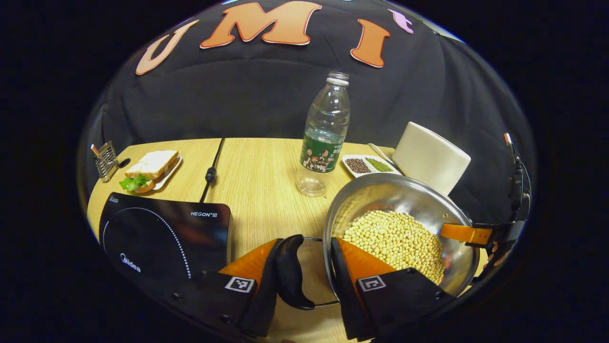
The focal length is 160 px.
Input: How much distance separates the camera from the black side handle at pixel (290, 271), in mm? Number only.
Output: 88
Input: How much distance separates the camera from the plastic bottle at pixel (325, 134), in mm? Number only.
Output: 176
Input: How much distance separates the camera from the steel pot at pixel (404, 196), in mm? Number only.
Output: 205
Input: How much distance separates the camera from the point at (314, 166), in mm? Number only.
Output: 203
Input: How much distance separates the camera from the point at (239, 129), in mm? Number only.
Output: 458
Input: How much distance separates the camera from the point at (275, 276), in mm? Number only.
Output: 79
